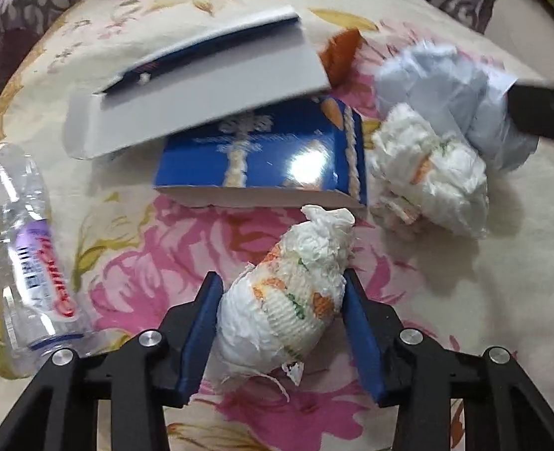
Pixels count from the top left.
Which sits in front relative to the camera, the blue box near [266, 158] or the pale blue crumpled bag near [452, 93]? Reply in plain English.
Looking at the blue box near [266, 158] and the pale blue crumpled bag near [452, 93], what sits nearer the lens is the pale blue crumpled bag.
Estimate the distance between the camera and the point at [271, 350]. Reply in plain English.
The scene depth at the point at [271, 350] is 9.6 centimetres.
distance camera the plastic bottle near [22, 243]
Reply in plain English.
Measured from the camera, the plastic bottle near [22, 243] is 11.7 centimetres away.
Quick one: depth of the floral bed sheet near [461, 323]? Reply in plain English.
From the viewpoint of this photo, the floral bed sheet near [461, 323] is 12.3 centimetres away.
The point at [27, 113] farther than the point at [22, 174] by? Reply in plain English.
Subtracting the depth of the point at [22, 174] from that of the point at [27, 113] gives 6.4 centimetres.
depth of the point at [314, 139]
Reply in plain English.
The point at [314, 139] has a depth from the camera of 13.9 centimetres.
From this vantage point, how far off is the point at [100, 217]? Reply in plain English.
Along the camera's viewing axis, the point at [100, 217] is 16.4 centimetres out.
